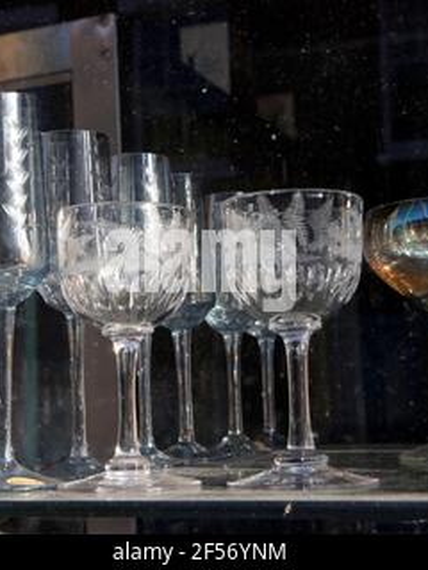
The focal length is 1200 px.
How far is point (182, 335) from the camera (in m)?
0.79
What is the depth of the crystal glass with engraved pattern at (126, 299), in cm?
62.3
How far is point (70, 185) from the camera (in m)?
0.75
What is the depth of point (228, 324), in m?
0.80
